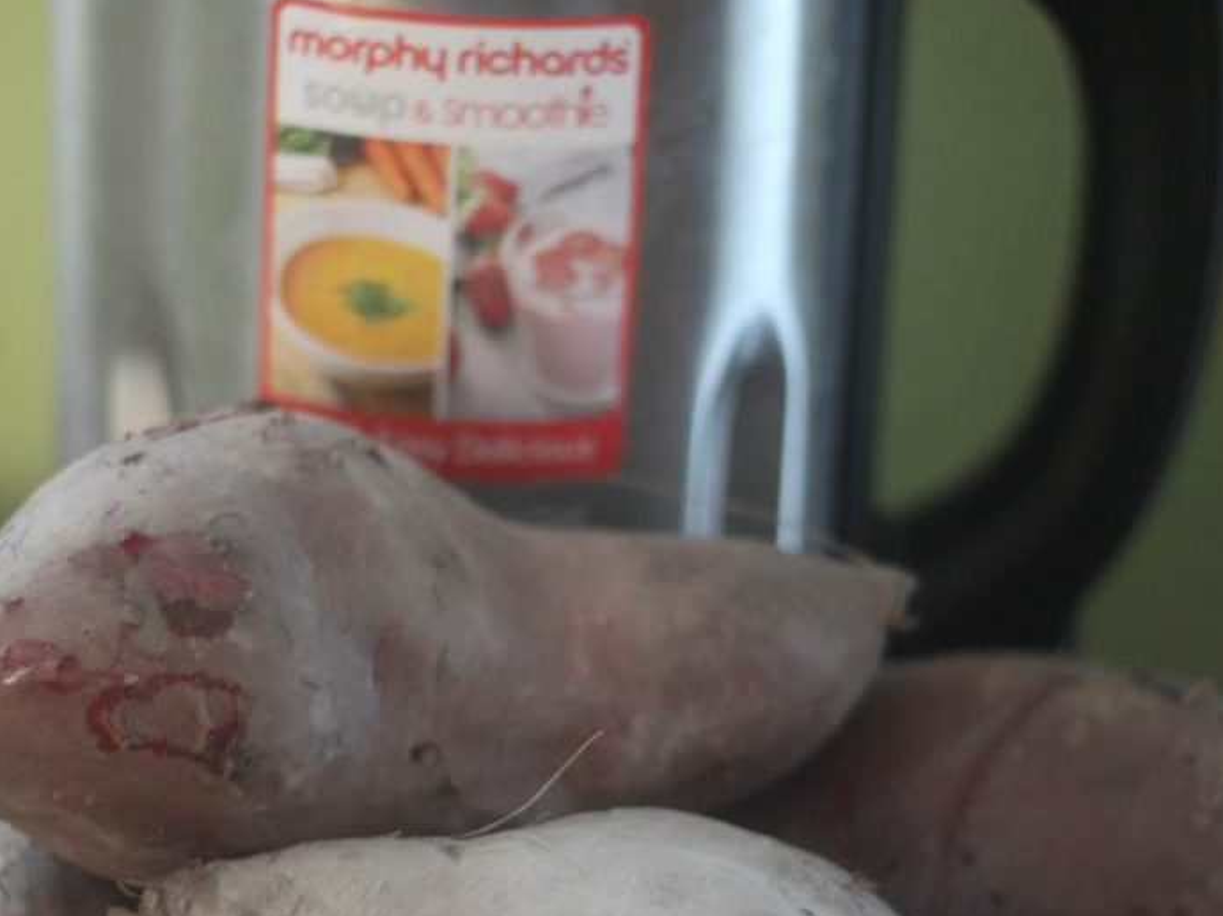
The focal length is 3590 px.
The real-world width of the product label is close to 6.5 centimeters.
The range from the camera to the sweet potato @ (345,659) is 54.4 centimeters.
